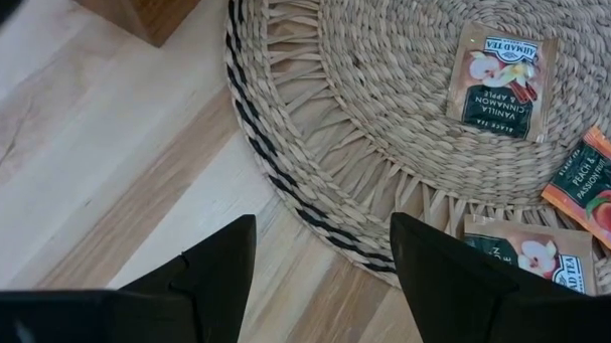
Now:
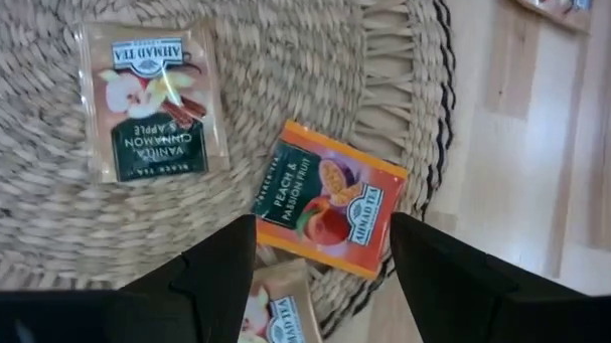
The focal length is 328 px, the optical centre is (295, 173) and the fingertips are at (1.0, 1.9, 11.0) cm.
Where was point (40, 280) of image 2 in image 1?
[390, 166]
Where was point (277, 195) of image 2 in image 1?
[575, 176]
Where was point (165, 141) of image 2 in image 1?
[505, 106]
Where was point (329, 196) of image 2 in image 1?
out of view
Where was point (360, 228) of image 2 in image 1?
out of view
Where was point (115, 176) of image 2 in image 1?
[461, 117]
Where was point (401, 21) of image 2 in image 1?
out of view
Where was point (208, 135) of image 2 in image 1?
[534, 114]
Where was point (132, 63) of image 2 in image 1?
[498, 51]
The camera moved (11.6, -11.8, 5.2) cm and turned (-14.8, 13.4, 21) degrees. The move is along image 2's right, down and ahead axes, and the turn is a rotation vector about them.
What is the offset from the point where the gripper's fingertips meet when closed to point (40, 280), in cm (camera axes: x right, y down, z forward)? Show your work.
In image 1: (390, 166)
Lens distortion: small
Without the rotation = (390, 166) rotated by (14.8, -13.4, -21) degrees = (290, 62)
Shift in x = 290 − 40 = 250 px
Pixels from centre = 290 − 295 = -5 px
Depth = (focal length × move right − pixels from centre × move ahead) / shift = (328 × 11.6 − (-5) × 5.2) / 250 = (3804.8 − (-26)) / 250 = 3830.8 / 250 = 15.3 cm
Right of the camera ≈ -12.1 cm
Down from the camera ≈ 5.1 cm
From the fingertips = (right, down, depth) − fingertips = (-12.1, 5.1, 15.3) − (1.0, 1.9, 11.0) = (-13.1, 3.2, 4.3) cm
If I closed now, would that point be between the fingertips? no
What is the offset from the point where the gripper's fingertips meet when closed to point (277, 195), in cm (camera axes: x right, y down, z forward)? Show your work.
In image 1: (575, 176)
Lens distortion: small
Without the rotation = (575, 176) rotated by (14.8, -13.4, -21) degrees = (447, 17)
Shift in y = 17 − 195 = -178 px
Pixels from centre = 17 − 173 = -156 px
Depth = (focal length × move down − pixels from centre × move ahead) / shift = (328 × (-11.8) − (-156) × 5.2) / (-178) = (-3870.4 − (-811.2)) / (-178) = -3059.2 / (-178) = 17.2 cm
Right of the camera = (x − centre x) × depth / focal length = (277 − 295) × 17.2 / 328 = -0.9 cm
Down from the camera = (y − centre y) × depth / focal length = (195 − 173) × 17.2 / 328 = 1.2 cm
From the fingertips = (right, down, depth) − fingertips = (-0.9, 1.2, 17.2) − (1.0, 1.9, 11.0) = (-1.9, -0.7, 6.2) cm
If I closed now, would that point be between the fingertips? no
